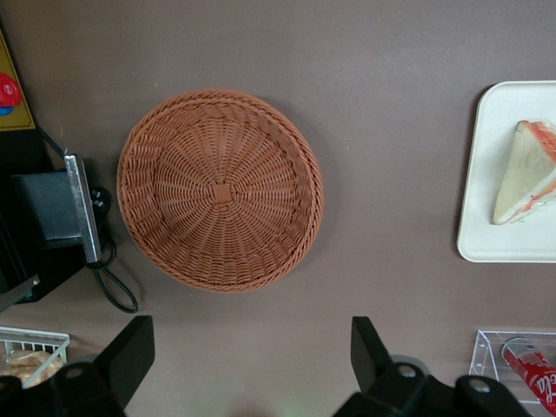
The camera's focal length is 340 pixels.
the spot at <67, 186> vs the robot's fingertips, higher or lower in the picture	higher
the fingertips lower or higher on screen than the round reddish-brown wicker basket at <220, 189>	lower
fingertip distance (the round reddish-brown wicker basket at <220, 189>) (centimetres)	37
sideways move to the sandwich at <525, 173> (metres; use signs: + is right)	0.33
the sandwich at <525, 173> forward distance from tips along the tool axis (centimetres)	29
